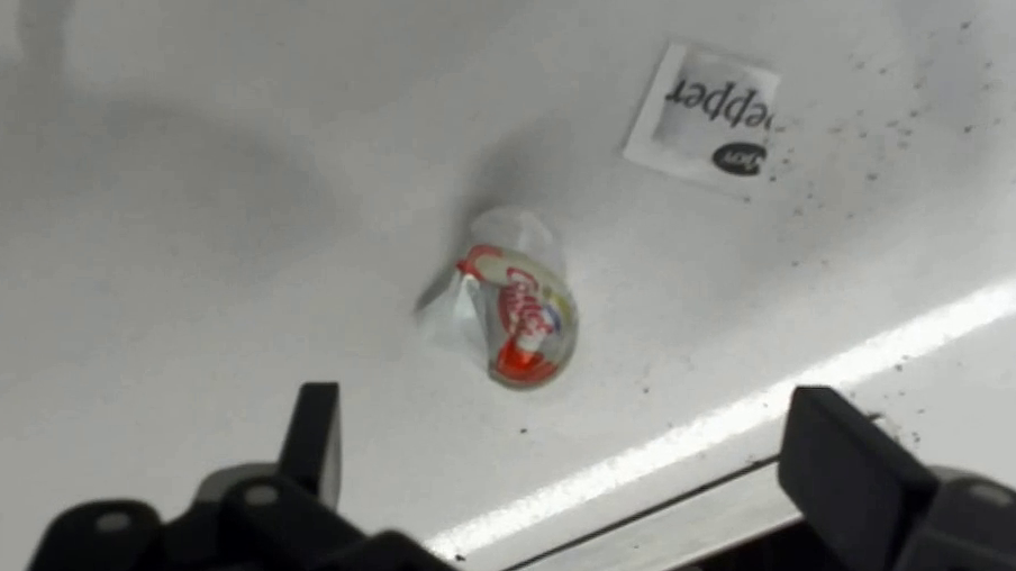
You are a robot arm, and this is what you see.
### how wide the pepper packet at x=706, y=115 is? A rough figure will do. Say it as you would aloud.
Three centimetres

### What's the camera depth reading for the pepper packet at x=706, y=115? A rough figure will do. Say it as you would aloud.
Eighteen centimetres

